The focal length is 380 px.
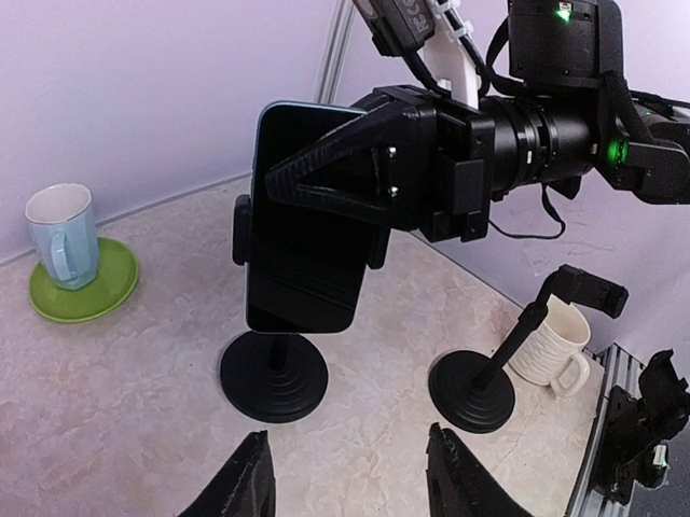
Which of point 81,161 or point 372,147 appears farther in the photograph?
point 81,161

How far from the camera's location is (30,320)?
1.098ft

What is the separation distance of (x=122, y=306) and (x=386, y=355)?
0.321m

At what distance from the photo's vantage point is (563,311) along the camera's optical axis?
0.465 meters

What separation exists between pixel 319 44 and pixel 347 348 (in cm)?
57.2

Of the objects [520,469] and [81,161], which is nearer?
[520,469]

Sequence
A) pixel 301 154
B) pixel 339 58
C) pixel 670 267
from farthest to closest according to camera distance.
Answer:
pixel 339 58 > pixel 670 267 > pixel 301 154

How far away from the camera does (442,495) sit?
0.079 metres

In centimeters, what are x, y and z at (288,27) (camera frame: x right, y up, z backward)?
(-10.2, 40.9, -58.2)

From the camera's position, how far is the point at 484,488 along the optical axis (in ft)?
0.206

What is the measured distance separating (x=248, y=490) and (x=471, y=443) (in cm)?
36.7

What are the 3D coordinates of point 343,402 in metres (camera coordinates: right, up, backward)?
(-0.003, -0.149, -0.378)

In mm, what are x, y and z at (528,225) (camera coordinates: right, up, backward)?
(312, 57, -599)

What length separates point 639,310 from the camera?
0.510m

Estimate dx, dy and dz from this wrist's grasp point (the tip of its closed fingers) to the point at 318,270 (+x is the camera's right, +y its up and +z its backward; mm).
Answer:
(-18, 44, -134)

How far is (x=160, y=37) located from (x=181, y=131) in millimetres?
165

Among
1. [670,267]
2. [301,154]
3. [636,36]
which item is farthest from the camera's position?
[670,267]

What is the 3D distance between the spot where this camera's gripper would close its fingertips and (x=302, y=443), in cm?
27.1

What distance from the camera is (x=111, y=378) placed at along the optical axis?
323mm

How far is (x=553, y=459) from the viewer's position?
361 millimetres

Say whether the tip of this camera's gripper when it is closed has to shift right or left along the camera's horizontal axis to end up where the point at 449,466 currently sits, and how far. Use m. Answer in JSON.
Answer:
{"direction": "right", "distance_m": 0.022}

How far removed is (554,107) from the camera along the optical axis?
191mm

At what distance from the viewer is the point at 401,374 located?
42.4cm

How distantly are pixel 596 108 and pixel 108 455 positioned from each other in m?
0.458

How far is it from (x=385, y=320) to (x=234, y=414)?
0.229 m

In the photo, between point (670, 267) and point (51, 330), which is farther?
point (670, 267)

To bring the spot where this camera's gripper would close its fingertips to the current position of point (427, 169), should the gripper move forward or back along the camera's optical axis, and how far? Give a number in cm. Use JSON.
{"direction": "forward", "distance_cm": 8.6}
